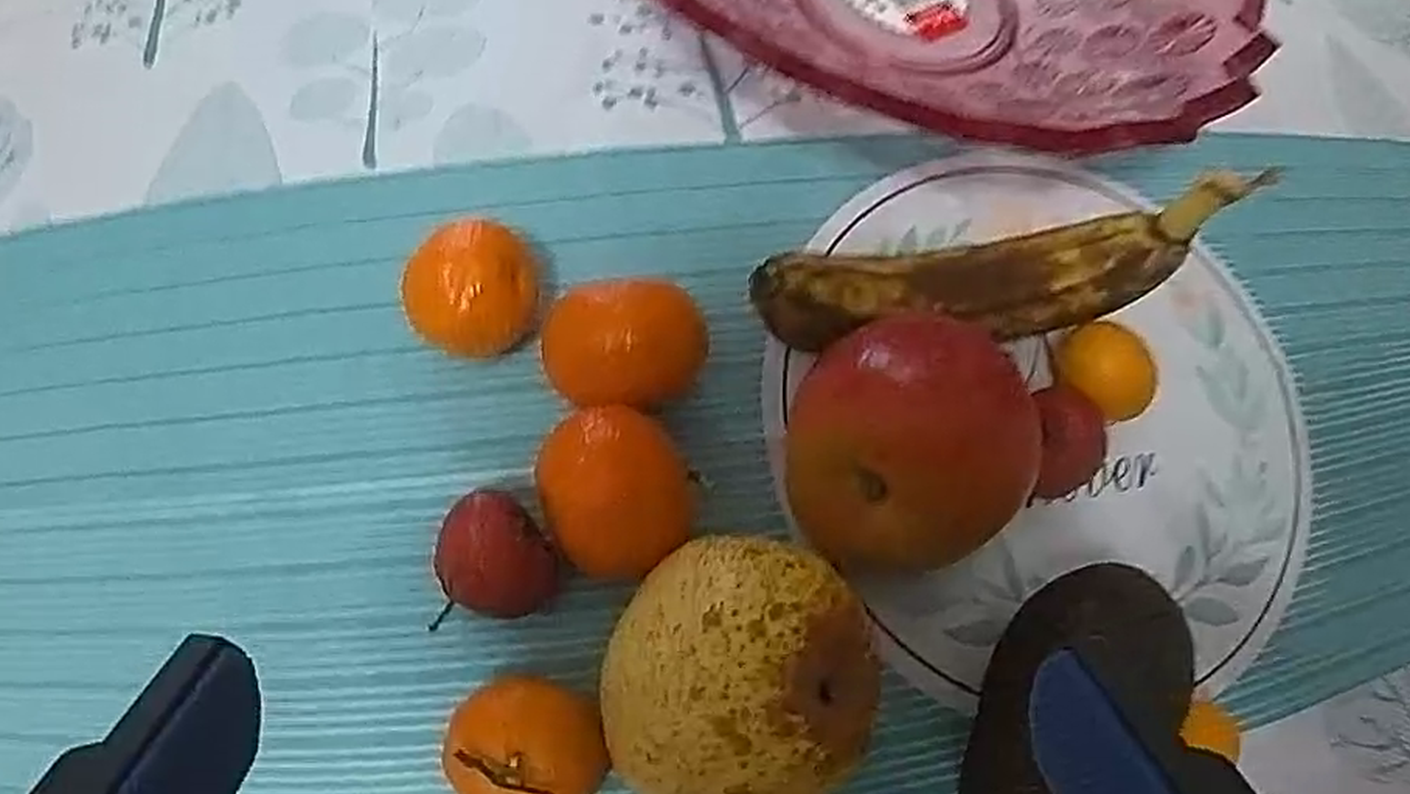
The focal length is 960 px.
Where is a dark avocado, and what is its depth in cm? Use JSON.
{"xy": [1112, 612], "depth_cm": 21.5}
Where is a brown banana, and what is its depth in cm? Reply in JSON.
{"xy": [983, 277], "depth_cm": 26.9}
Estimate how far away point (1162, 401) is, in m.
0.29
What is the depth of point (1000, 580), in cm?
26.5
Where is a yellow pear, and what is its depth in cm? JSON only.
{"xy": [743, 689], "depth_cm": 19.4}
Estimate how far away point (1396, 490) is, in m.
0.28
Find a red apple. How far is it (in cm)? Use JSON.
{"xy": [913, 440], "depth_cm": 22.1}
